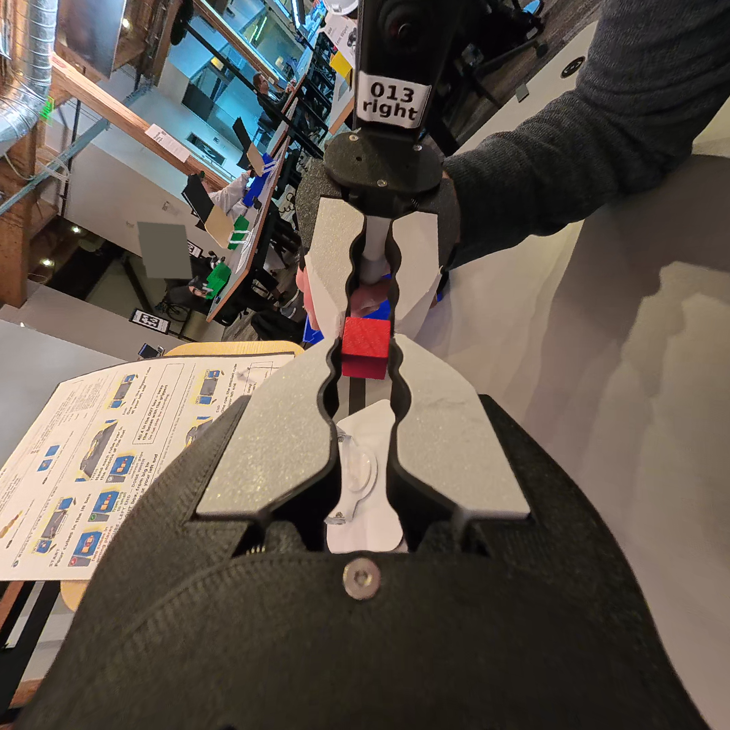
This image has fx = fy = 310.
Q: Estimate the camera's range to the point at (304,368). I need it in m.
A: 0.104 m
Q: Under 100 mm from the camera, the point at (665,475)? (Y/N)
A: N
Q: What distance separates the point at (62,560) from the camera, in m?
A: 0.327 m
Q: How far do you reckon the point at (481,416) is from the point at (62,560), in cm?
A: 47.2 cm
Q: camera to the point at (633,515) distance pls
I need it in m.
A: 0.255 m
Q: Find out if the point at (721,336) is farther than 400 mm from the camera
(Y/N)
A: N
